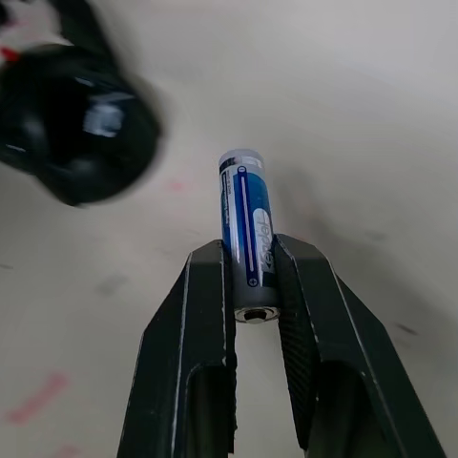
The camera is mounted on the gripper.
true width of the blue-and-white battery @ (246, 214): 13 mm
